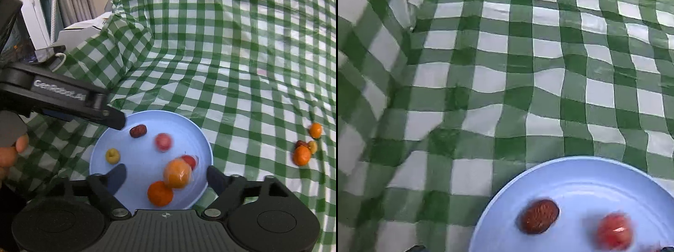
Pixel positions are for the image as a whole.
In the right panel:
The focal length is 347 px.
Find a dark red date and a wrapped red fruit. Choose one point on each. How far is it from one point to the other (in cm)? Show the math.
Dark red date: at (539, 216), depth ≈ 25.7 cm
Wrapped red fruit: at (614, 231), depth ≈ 25.7 cm
Offset in the image plane ≈ 5.8 cm
Depth offset = 25.7 - 25.7 = 0.0 cm
Distance = √(offset in the image plane² + depth offset²) = √(5.8² + 0.0²) = 5.8 cm
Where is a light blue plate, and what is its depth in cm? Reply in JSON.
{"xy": [580, 176], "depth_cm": 28.5}
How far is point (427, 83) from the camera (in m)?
0.312
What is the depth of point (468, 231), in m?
0.252
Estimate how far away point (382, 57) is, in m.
0.265
